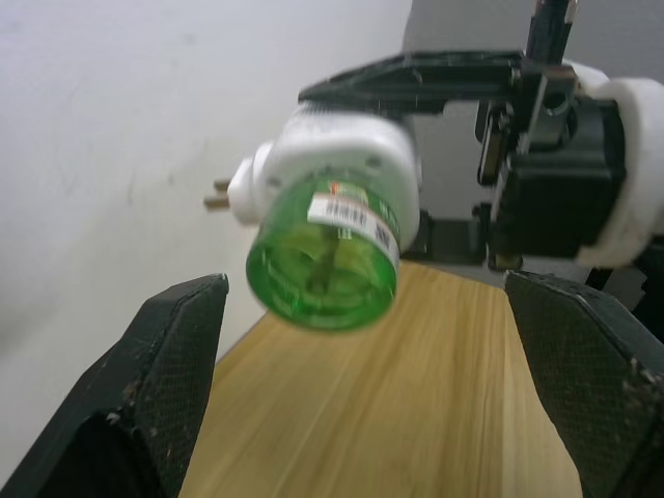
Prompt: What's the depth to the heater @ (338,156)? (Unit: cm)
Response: Its depth is about 11.9 cm.

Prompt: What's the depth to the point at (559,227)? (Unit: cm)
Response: Its depth is about 12.4 cm.

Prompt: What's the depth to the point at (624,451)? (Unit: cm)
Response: Its depth is about 6.2 cm.

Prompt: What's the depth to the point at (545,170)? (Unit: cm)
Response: Its depth is about 11.6 cm.

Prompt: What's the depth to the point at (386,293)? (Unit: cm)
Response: Its depth is about 10.9 cm.

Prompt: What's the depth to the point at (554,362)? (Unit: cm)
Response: Its depth is about 8.0 cm.

